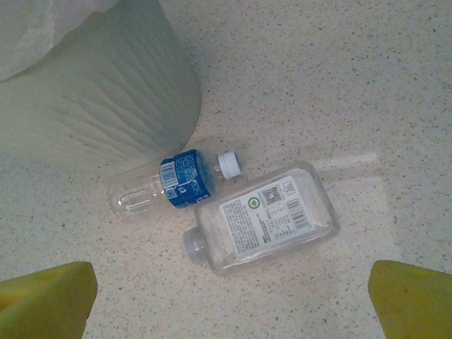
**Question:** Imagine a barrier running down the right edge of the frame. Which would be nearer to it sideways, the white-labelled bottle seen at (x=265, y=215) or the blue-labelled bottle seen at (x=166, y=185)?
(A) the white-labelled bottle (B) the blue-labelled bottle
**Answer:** (A) the white-labelled bottle

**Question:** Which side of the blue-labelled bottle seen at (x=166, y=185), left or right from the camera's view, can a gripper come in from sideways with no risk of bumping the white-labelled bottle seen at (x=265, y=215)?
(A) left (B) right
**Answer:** (A) left

